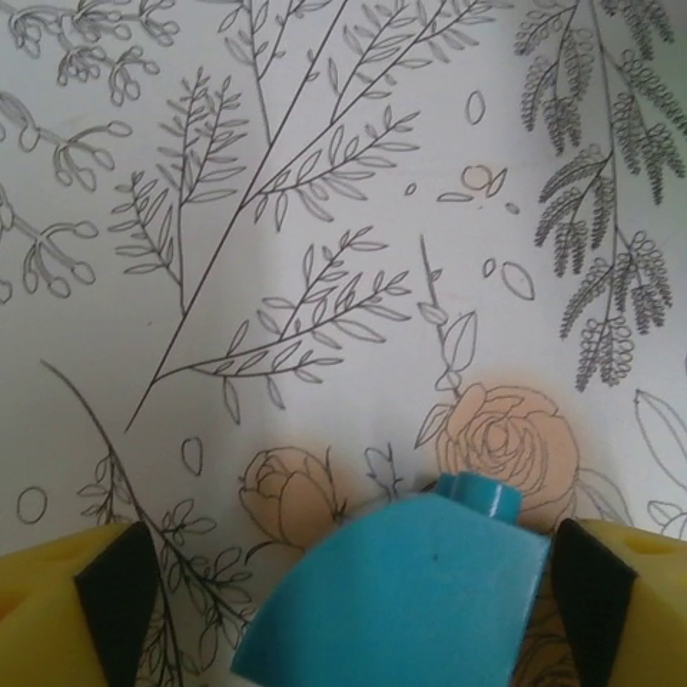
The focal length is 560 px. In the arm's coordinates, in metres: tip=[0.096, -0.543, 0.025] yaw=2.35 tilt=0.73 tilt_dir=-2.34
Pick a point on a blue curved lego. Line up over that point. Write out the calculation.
Blue curved lego: pixel (410, 594)
Where the gripper would land: (353, 548)
Error right in the image ≈ 0.007 m
Error up in the image ≈ -0.003 m
Image right, in the arm's axes = (cos(yaw), sin(yaw)) = (cos(2.35), sin(2.35)) = (-0.703, 0.711)
Image up, in the arm's axes = (-sin(yaw), cos(yaw)) = (-0.711, -0.703)
Move = error right · image right + error up · image up = 0.007 · (-0.703, 0.711) + (-0.003) · (-0.711, -0.703) = (-0.003, 0.007) m
New position = tip + move = (0.096, -0.543) + (-0.003, 0.007) = (0.093, -0.536) m
Length of the move = √((-0.003)² + 0.007²) = 0.008 m
Already lined up (within 0.02 m)? 0.008 < 0.02, so yes
